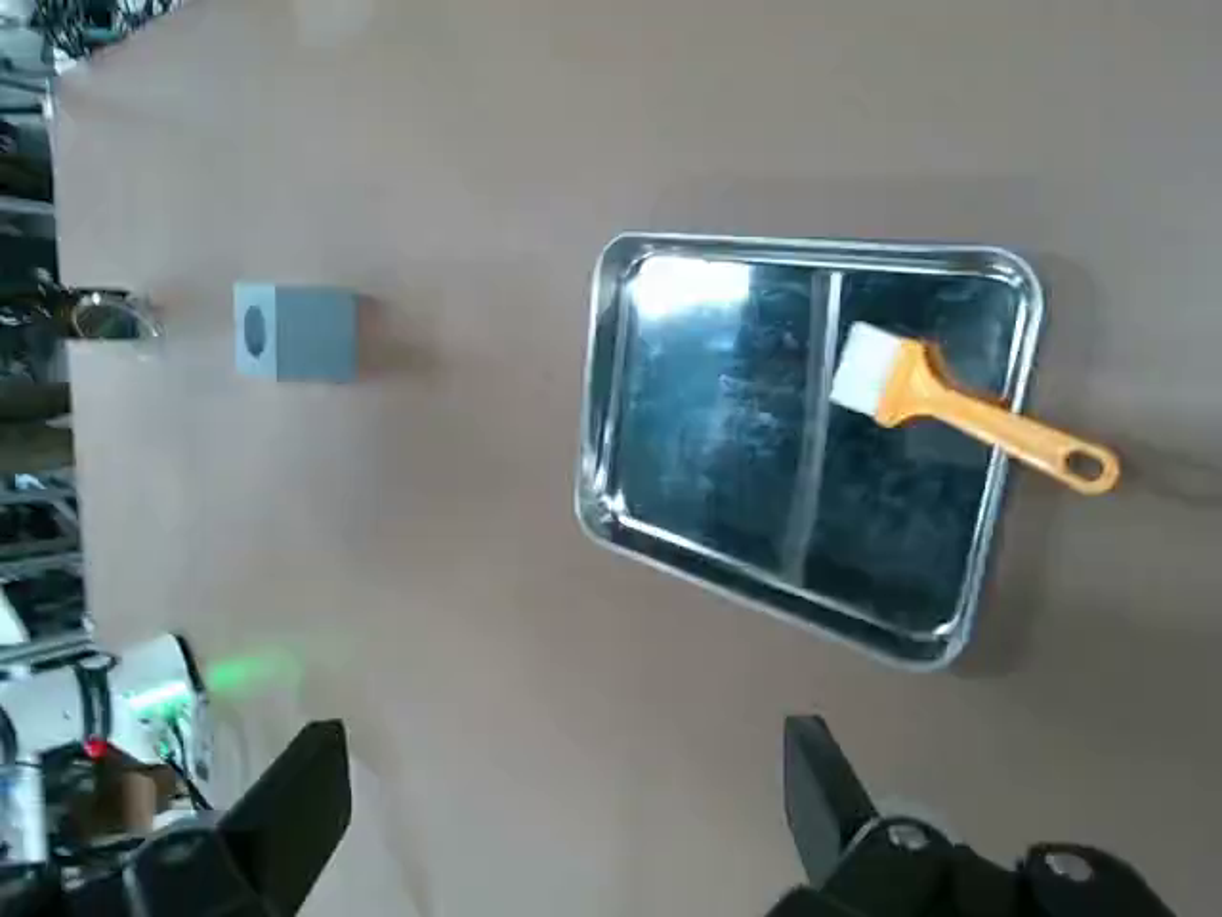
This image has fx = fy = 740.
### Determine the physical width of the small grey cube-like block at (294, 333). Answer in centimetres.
11.6

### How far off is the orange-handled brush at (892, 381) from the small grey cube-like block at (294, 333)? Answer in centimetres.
54.7

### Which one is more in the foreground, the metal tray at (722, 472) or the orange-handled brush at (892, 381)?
orange-handled brush

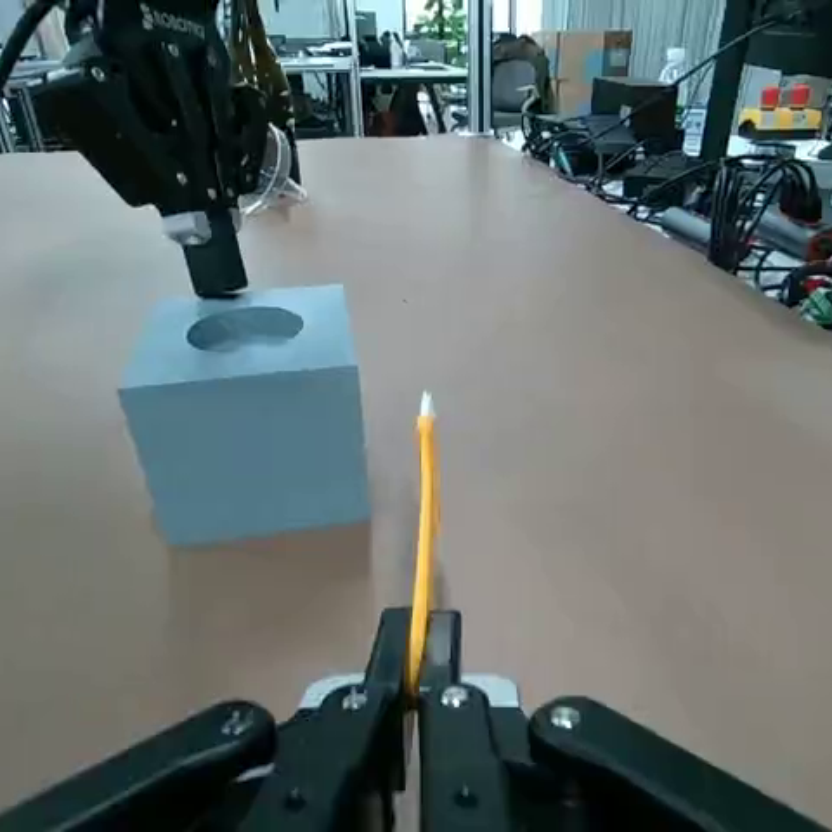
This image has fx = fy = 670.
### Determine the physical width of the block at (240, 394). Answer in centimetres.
8.6

